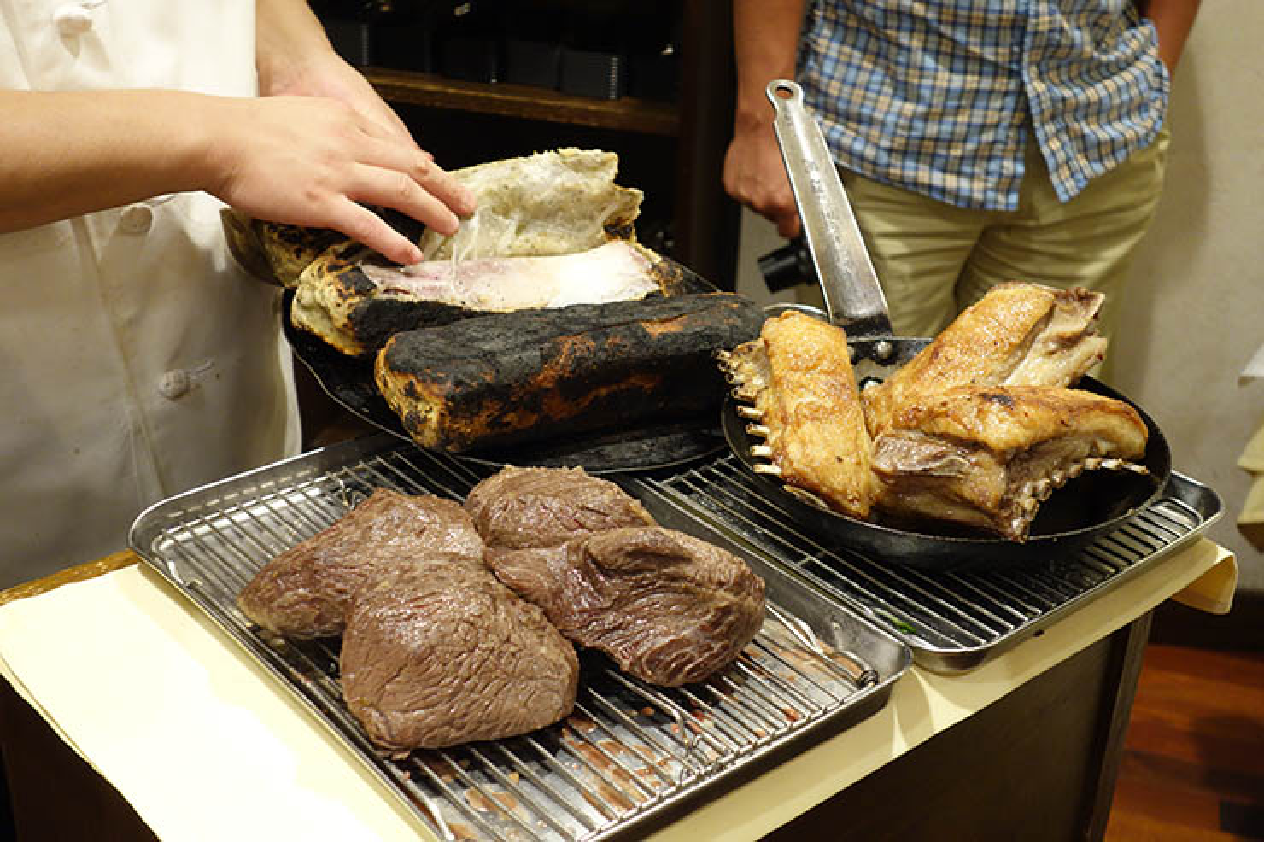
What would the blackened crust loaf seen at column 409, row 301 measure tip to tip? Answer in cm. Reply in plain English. Estimated 27.3 cm.
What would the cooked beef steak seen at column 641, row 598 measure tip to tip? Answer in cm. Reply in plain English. Estimated 15.8 cm.
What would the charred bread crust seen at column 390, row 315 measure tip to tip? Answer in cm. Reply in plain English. Estimated 28.2 cm.
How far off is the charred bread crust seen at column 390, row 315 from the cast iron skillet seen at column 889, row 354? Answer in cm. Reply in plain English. They're about 34.9 cm apart.
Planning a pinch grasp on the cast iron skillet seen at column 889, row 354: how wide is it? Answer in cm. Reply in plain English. My estimate is 22.9 cm.
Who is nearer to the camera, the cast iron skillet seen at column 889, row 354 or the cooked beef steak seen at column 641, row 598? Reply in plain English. The cooked beef steak is closest.
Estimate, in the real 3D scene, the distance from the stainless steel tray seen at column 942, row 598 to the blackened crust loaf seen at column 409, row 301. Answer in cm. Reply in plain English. About 41.7 cm.
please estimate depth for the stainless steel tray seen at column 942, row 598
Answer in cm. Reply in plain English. It's about 103.9 cm away.
